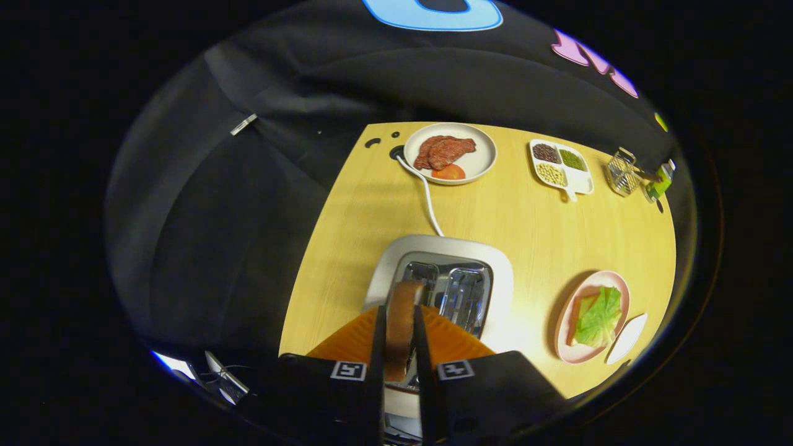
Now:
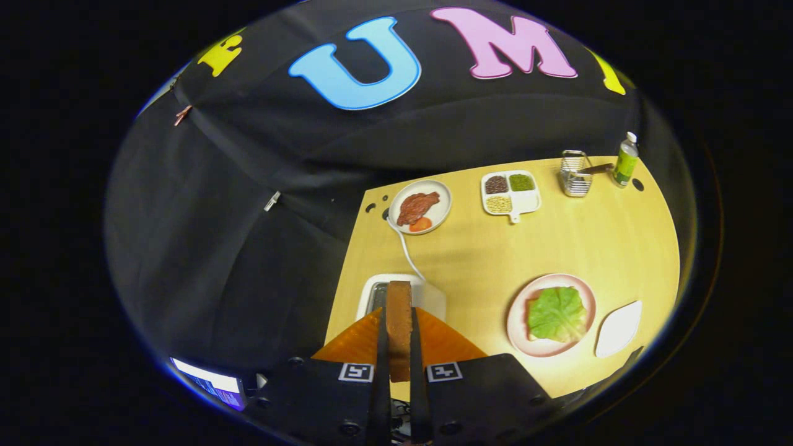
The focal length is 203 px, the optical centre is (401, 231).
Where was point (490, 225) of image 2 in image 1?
[540, 196]
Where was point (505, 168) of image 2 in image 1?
[553, 140]
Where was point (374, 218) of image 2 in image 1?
[377, 155]
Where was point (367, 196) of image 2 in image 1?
[369, 130]
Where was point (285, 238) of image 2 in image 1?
[247, 173]
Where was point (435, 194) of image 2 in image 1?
[471, 141]
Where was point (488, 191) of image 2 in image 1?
[538, 156]
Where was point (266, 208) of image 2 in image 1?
[233, 132]
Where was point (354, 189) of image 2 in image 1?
[347, 126]
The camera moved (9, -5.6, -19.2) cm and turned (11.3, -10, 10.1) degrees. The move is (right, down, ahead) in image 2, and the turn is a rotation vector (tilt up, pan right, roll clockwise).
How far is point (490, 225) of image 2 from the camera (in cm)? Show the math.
Same point in image 1: (540, 196)
Lens distortion: too large to triangulate
Depth ≈ 48.4 cm
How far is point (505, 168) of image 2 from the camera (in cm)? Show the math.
Same point in image 1: (553, 140)
Lens distortion: too large to triangulate
Depth ≈ 55.9 cm
